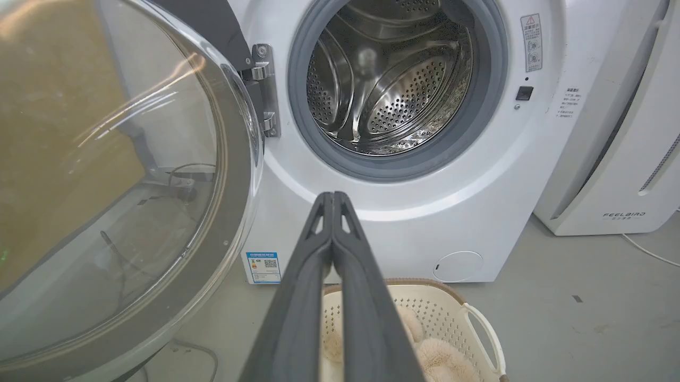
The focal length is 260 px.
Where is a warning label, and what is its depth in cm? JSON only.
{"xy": [263, 260], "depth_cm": 57.6}
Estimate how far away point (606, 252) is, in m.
0.73
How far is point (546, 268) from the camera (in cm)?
69.8
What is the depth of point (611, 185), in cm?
66.3
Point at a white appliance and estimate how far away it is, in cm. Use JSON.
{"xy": [612, 189], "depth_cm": 66.9}
